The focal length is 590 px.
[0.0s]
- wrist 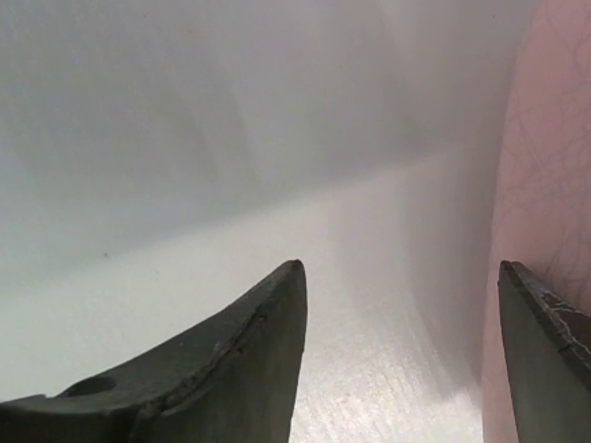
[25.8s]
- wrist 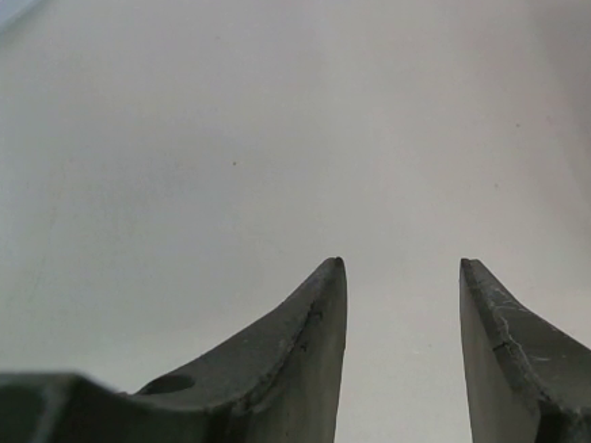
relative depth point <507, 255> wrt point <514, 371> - 174 mm
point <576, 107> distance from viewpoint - 266 mm
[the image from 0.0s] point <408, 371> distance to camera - 193 mm
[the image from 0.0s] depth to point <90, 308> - 176 mm
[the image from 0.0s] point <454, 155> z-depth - 179 mm
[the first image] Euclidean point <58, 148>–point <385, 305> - 103 mm
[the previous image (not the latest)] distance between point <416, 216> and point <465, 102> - 39 mm
